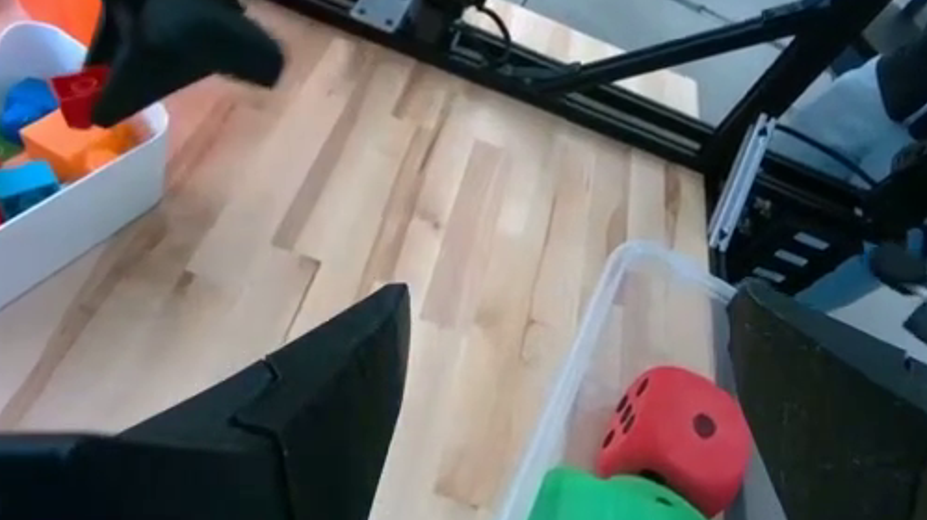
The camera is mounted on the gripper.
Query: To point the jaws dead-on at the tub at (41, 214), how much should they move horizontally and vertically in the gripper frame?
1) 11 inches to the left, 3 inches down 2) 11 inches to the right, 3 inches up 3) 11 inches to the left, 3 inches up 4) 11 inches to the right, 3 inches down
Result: 1
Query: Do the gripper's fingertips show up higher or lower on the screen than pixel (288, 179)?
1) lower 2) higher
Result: 1
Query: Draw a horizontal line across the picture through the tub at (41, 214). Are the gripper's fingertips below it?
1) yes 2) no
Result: 1
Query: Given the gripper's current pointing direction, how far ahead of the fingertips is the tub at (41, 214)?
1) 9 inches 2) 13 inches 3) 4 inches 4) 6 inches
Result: 1
